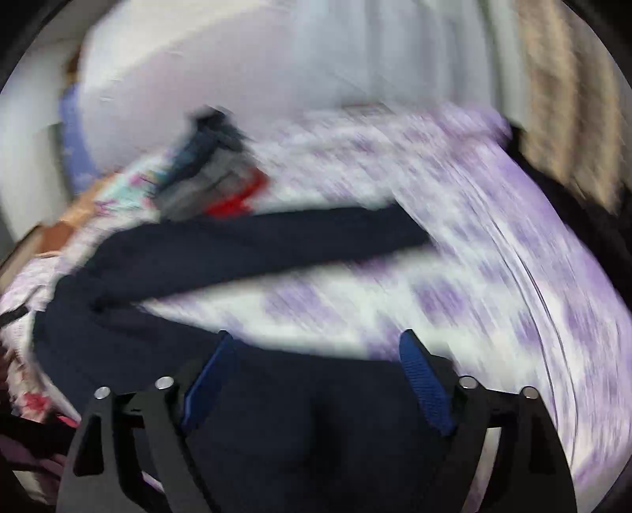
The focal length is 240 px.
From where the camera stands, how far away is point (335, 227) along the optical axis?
346mm

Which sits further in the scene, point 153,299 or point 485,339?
point 153,299

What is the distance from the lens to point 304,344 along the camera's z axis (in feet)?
0.714

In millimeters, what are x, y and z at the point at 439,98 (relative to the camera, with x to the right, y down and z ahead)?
(409, -573, 590)

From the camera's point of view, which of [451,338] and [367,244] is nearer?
[451,338]

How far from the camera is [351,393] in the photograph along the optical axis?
0.168 m

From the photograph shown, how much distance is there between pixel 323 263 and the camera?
297 millimetres

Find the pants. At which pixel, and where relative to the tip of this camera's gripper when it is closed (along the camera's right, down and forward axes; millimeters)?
(245,253), offset (-100, -59, 191)

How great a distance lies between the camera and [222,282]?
29.0 cm

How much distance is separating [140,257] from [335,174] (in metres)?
0.438

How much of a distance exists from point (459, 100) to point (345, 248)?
2.520 feet

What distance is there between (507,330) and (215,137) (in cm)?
54.1

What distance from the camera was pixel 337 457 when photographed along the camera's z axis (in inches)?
5.09

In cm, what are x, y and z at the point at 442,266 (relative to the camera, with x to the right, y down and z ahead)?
(15.4, -0.4, 27.2)

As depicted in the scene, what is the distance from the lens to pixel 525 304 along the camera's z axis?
20.1 centimetres

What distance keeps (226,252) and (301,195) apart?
0.665 feet

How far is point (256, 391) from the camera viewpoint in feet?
0.590

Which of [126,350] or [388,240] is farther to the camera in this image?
[388,240]
